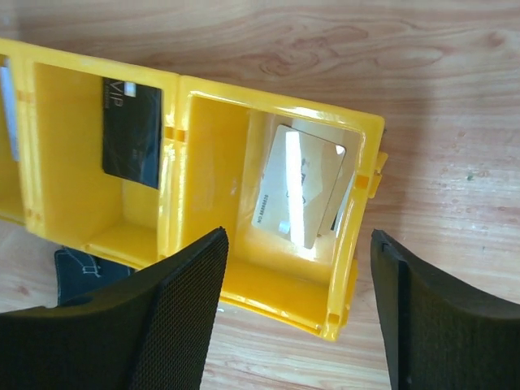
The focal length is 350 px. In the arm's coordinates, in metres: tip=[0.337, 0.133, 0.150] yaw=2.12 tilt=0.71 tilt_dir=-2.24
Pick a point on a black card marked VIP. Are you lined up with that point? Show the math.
Black card marked VIP: at (132, 130)
Where the gripper would land if it went straight down: (350, 188)
Offset right in the picture ≈ -0.175 m
Offset up in the picture ≈ 0.041 m
Picture right, in the arm's axes = (cos(yaw), sin(yaw)) = (cos(2.12), sin(2.12)) = (-0.522, 0.853)
Picture up, in the arm's axes = (-sin(yaw), cos(yaw)) = (-0.853, -0.522)
Move = offset right × picture right + offset up × picture up = -0.175 × (-0.522, 0.853) + 0.041 × (-0.853, -0.522) = (0.056, -0.171) m
Goal = tip + move = (0.337, 0.133) + (0.056, -0.171) = (0.393, -0.038) m
Distance to move = √(0.056² + (-0.171)²) = 0.180 m
Lined up (within 0.02 m)? 0.180 ≥ 0.02, so no
